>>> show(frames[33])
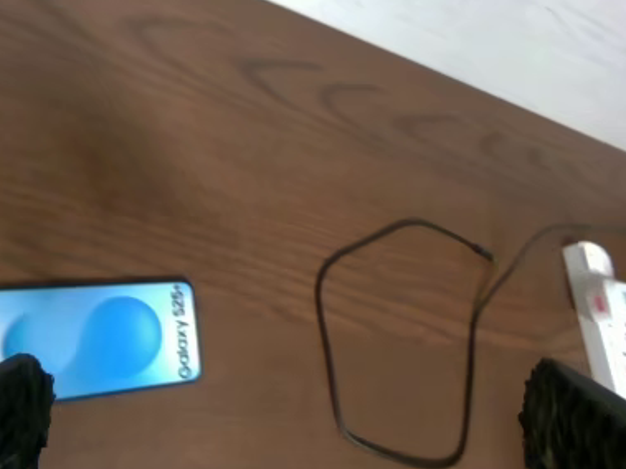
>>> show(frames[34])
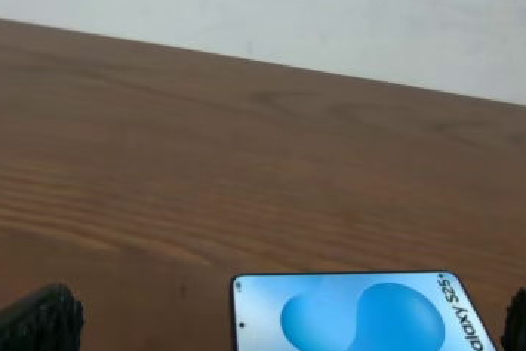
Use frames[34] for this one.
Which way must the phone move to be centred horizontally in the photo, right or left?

left

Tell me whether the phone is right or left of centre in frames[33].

left

